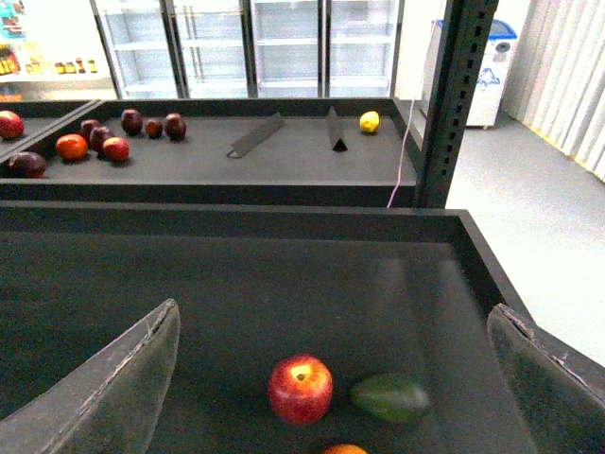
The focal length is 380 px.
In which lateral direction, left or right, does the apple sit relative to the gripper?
left
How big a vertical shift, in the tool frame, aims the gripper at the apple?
317 mm down
